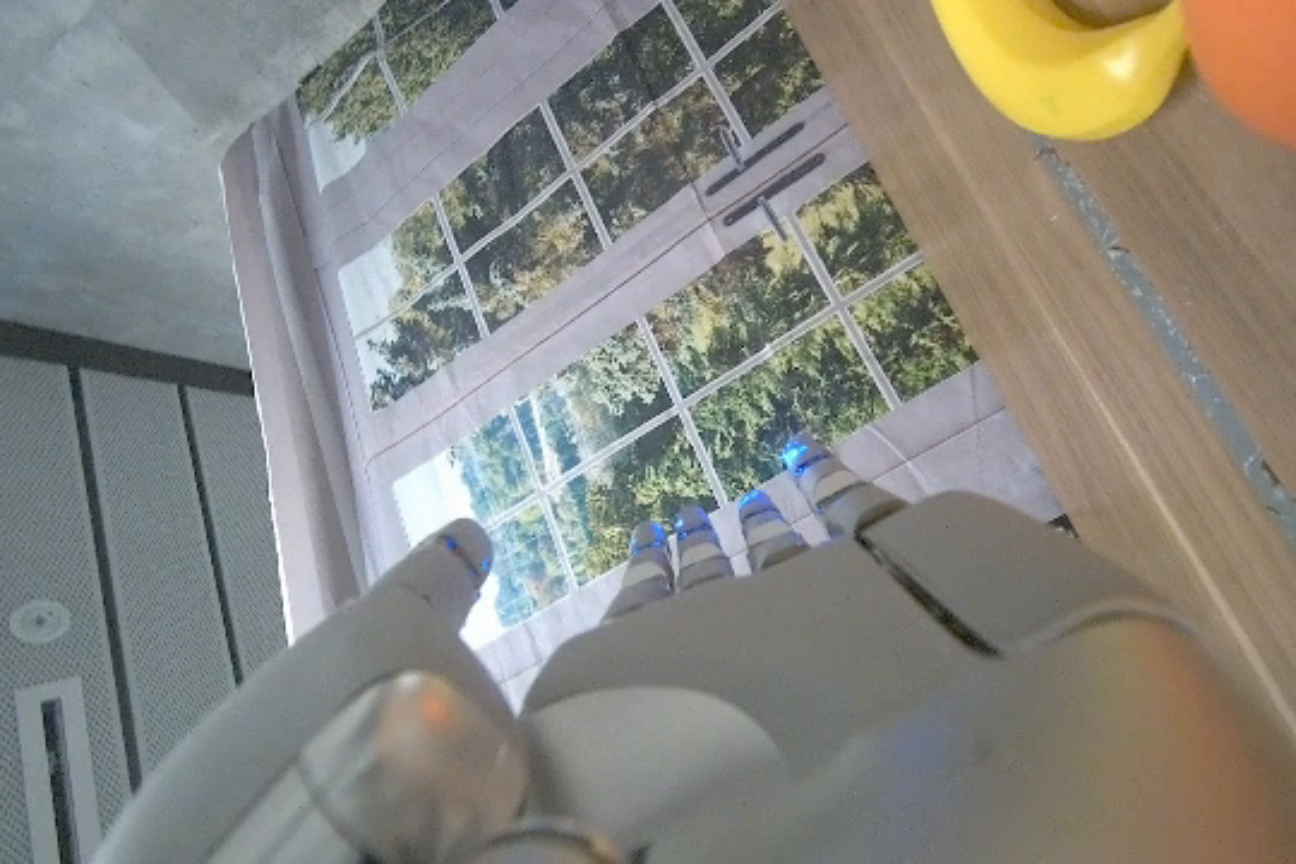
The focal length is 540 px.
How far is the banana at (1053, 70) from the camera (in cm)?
20.5
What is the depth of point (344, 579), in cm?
70.3
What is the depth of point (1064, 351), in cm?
35.2
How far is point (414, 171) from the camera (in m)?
0.789
